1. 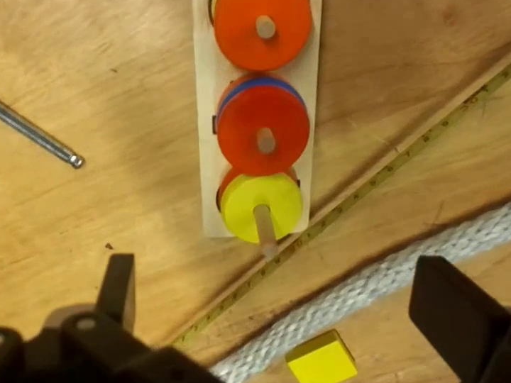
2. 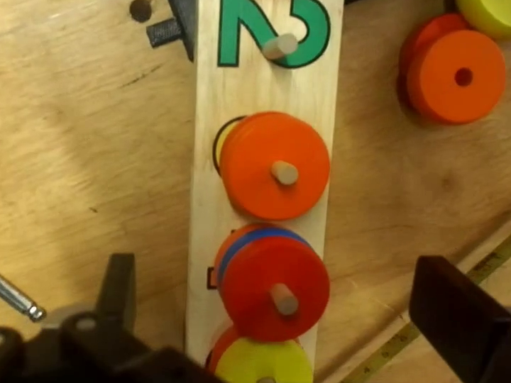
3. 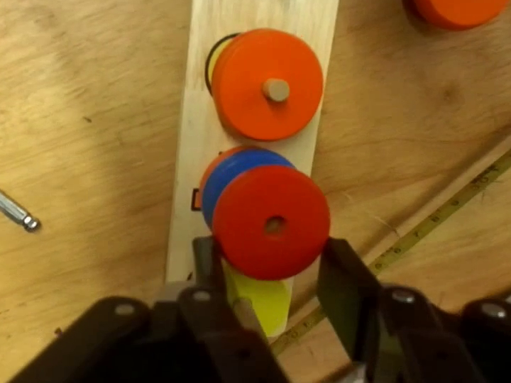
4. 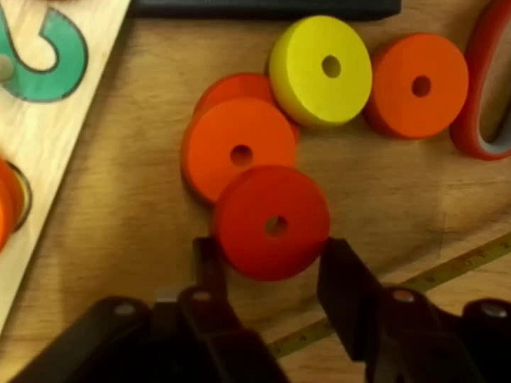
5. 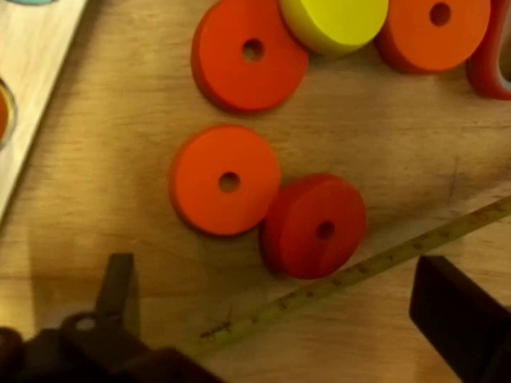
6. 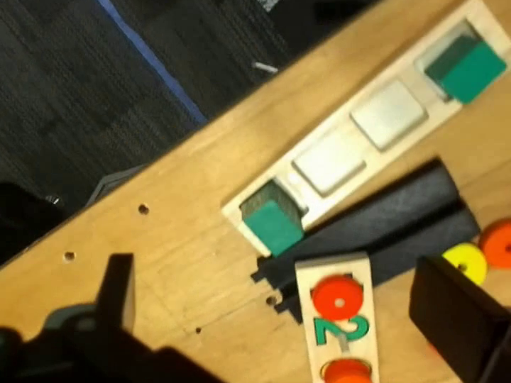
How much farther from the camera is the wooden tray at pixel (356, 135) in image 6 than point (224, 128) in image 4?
21.7 cm
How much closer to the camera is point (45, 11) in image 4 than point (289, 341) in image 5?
5.9 cm
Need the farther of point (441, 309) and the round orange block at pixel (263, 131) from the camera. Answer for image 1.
The round orange block at pixel (263, 131)
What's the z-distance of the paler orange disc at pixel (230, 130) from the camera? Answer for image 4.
16.4 cm
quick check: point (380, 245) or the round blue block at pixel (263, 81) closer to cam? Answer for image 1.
The round blue block at pixel (263, 81)
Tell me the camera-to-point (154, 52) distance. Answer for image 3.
20.7 cm
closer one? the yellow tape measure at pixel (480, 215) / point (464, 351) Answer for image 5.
Point (464, 351)
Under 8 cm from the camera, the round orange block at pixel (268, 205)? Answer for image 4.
No
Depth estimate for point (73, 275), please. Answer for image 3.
21.6 cm
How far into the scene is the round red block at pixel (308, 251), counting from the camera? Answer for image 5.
17.5 cm
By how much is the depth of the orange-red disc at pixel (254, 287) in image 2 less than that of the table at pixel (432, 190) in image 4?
3.3 cm
